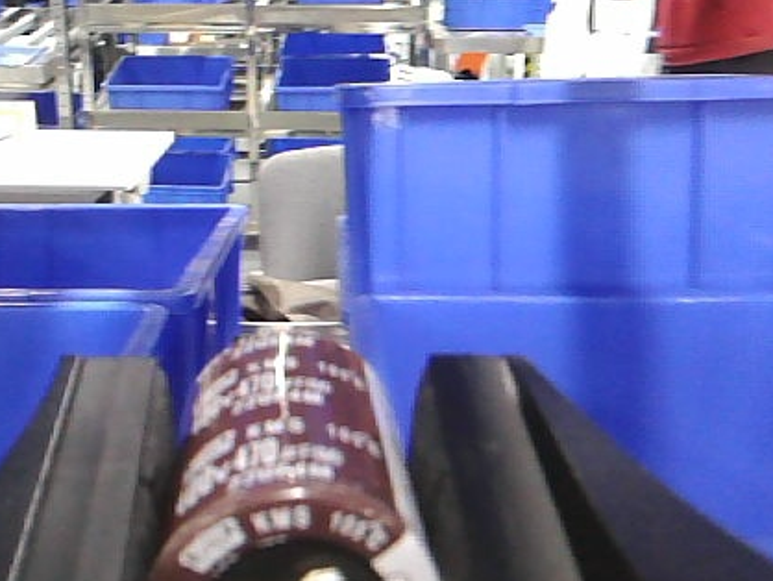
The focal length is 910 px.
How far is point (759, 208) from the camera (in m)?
0.623
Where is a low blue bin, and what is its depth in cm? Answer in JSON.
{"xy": [744, 396], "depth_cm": 60.3}
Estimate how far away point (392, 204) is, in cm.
61.4
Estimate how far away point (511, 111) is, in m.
0.615
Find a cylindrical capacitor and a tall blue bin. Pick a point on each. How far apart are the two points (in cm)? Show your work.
Cylindrical capacitor: pixel (296, 546), depth ≈ 8.8 cm
Tall blue bin: pixel (172, 258), depth ≈ 107.0 cm
Gap in the image plane ≈ 14.9 cm
Depth gap = 107.0 - 8.8 = 98.2 cm
Straight-line distance = √(gap in the image plane² + depth gap²) = √(14.9² + 98.2²) = 99.3 cm
